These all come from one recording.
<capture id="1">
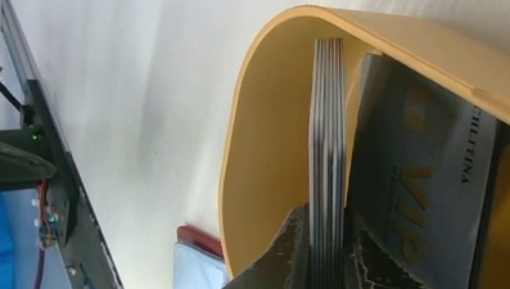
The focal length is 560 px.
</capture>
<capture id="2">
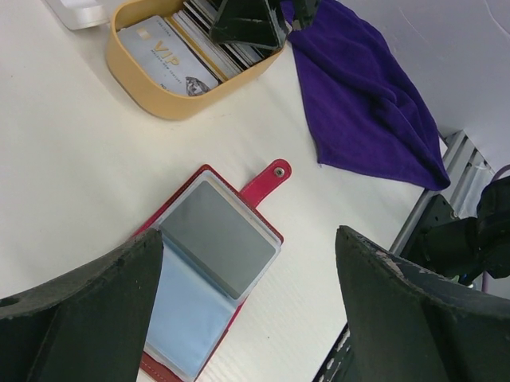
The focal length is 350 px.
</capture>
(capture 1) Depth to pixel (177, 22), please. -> Approximately 31.4 centimeters.
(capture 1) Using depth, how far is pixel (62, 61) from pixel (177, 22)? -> Approximately 27.0 centimeters.
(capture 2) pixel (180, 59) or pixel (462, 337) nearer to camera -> Pixel (462, 337).
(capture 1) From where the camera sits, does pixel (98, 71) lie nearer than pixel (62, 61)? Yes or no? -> Yes.
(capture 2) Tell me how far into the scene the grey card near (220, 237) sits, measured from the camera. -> Approximately 27.7 centimeters.
